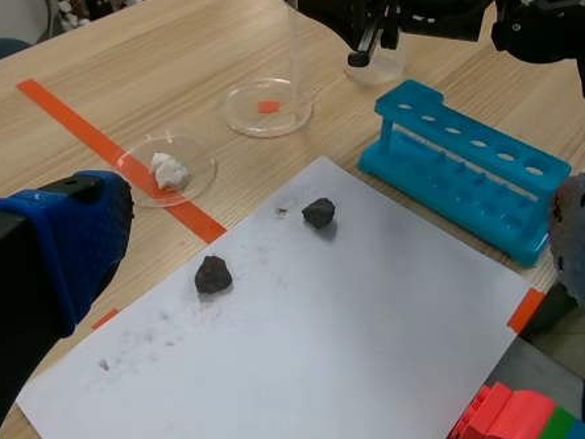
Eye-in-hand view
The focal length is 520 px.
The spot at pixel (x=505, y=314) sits 0.372 m from the camera.
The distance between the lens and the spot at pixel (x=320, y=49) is 0.609 m.
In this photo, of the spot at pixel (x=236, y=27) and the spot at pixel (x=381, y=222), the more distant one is the spot at pixel (x=236, y=27).
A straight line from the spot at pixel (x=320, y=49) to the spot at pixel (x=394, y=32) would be 0.233 m long.
